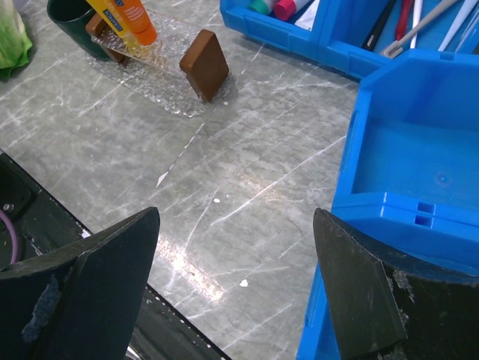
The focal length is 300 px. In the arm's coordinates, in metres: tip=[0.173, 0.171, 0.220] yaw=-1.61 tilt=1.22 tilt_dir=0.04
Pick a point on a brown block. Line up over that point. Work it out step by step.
Brown block: pixel (203, 64)
Spot straight below the gripper: (282, 251)
Offset right in the picture ≈ -0.082 m
Offset up in the picture ≈ 0.226 m
Picture right, in the arm's axes = (cos(yaw), sin(yaw)) = (cos(-1.61), sin(-1.61)) = (-0.039, -0.999)
Picture up, in the arm's axes = (-sin(yaw), cos(yaw)) = (0.999, -0.039)
Move = offset right * picture right + offset up * picture up = -0.082 * (-0.039, -0.999) + 0.226 * (0.999, -0.039) = (0.229, 0.073) m
New position = tip + move = (0.173, 0.171) + (0.229, 0.073) = (0.402, 0.244) m
Length of the move = sqrt(0.229^2 + 0.073^2) = 0.240 m
Lined up before moving (within 0.02 m)? 0.240 >= 0.02, so no
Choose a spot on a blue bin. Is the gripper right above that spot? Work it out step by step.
Blue bin: pixel (408, 184)
Spot straight below the gripper: (282, 251)
Offset right in the picture ≈ 0.148 m
Offset up in the picture ≈ 0.073 m
Picture right, in the arm's axes = (cos(yaw), sin(yaw)) = (cos(-1.61), sin(-1.61)) = (-0.039, -0.999)
Picture up, in the arm's axes = (-sin(yaw), cos(yaw)) = (0.999, -0.039)
Move = offset right * picture right + offset up * picture up = 0.148 * (-0.039, -0.999) + 0.073 * (0.999, -0.039) = (0.067, -0.151) m
New position = tip + move = (0.173, 0.171) + (0.067, -0.151) = (0.240, 0.020) m
Length of the move = sqrt(0.067^2 + (-0.151)^2) = 0.165 m
Lined up (within 0.02 m)? 0.165 >= 0.02, so no
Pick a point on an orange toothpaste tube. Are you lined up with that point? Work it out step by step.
Orange toothpaste tube: pixel (132, 10)
Spot straight below the gripper: (282, 251)
Offset right in the picture ≈ -0.157 m
Offset up in the picture ≈ 0.276 m
Picture right, in the arm's axes = (cos(yaw), sin(yaw)) = (cos(-1.61), sin(-1.61)) = (-0.039, -0.999)
Picture up, in the arm's axes = (-sin(yaw), cos(yaw)) = (0.999, -0.039)
Move = offset right * picture right + offset up * picture up = -0.157 * (-0.039, -0.999) + 0.276 * (0.999, -0.039) = (0.282, 0.146) m
New position = tip + move = (0.173, 0.171) + (0.282, 0.146) = (0.455, 0.317) m
Length of the move = sqrt(0.282^2 + 0.146^2) = 0.318 m
Lined up (within 0.02 m)? 0.318 >= 0.02, so no
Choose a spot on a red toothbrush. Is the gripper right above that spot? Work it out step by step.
Red toothbrush: pixel (401, 28)
Spot straight below the gripper: (282, 251)
Offset right in the picture ≈ 0.173 m
Offset up in the picture ≈ 0.286 m
Picture right, in the arm's axes = (cos(yaw), sin(yaw)) = (cos(-1.61), sin(-1.61)) = (-0.039, -0.999)
Picture up, in the arm's axes = (-sin(yaw), cos(yaw)) = (0.999, -0.039)
Move = offset right * picture right + offset up * picture up = 0.173 * (-0.039, -0.999) + 0.286 * (0.999, -0.039) = (0.279, -0.184) m
New position = tip + move = (0.173, 0.171) + (0.279, -0.184) = (0.452, -0.013) m
Length of the move = sqrt(0.279^2 + (-0.184)^2) = 0.334 m
Lined up (within 0.02 m)? 0.334 >= 0.02, so no
